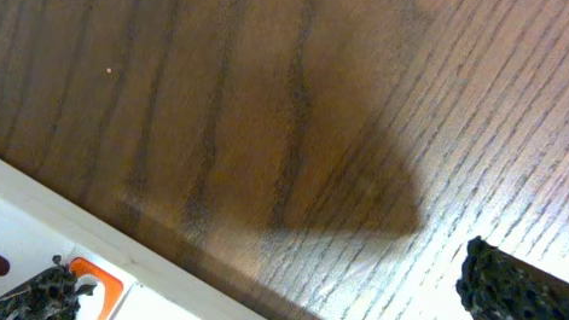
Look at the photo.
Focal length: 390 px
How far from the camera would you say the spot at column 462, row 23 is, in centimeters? 10.5 centimeters
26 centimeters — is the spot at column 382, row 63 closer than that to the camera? yes
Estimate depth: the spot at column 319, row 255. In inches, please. 4.6 inches
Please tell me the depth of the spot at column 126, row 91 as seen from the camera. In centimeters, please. 10.9 centimeters
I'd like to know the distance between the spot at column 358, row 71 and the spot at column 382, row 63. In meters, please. 0.007 meters
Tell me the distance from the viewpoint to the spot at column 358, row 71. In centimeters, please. 10.8 centimeters
